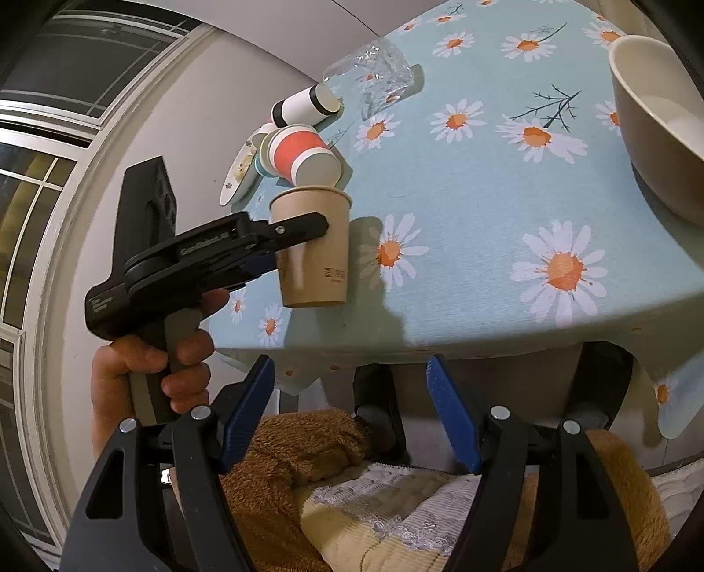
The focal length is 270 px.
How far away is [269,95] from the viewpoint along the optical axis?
3.493ft

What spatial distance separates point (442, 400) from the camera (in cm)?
9.4

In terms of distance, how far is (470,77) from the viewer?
0.177 meters

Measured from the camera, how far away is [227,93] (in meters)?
0.893

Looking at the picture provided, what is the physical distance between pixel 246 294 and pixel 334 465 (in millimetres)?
334

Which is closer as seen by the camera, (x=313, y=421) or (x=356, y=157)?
(x=356, y=157)

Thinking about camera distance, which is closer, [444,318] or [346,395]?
[444,318]

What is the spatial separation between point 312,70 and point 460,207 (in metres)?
1.679

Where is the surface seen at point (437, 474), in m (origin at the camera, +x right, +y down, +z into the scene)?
(0.151, 0.310, 0.367)

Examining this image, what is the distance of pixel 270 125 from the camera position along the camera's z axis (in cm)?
36.6

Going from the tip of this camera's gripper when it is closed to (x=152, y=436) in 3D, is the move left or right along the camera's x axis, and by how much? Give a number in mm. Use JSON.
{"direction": "left", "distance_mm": 68}

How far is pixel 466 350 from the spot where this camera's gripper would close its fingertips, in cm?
8.4

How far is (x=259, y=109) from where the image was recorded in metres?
1.016

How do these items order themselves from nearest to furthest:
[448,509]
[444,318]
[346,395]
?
[444,318]
[448,509]
[346,395]

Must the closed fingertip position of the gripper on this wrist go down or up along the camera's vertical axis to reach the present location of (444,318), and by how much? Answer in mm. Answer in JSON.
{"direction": "up", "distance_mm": 20}

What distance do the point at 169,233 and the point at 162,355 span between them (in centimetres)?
10.0

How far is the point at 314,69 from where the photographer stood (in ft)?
3.946

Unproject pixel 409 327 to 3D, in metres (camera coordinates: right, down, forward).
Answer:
(0.042, 0.024, 0.184)

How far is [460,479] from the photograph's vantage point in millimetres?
321

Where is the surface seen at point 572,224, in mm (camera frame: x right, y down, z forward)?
(128, -39, 112)

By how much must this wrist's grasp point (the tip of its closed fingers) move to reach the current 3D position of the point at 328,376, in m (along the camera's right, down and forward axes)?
(-0.067, 0.233, 0.709)

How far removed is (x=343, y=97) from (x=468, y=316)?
1.228ft

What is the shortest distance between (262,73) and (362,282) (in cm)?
150.0

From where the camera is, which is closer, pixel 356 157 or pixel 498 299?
pixel 498 299

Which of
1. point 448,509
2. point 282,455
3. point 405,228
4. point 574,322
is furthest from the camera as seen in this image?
point 282,455

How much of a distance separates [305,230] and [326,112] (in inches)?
10.34

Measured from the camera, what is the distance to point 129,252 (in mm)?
120
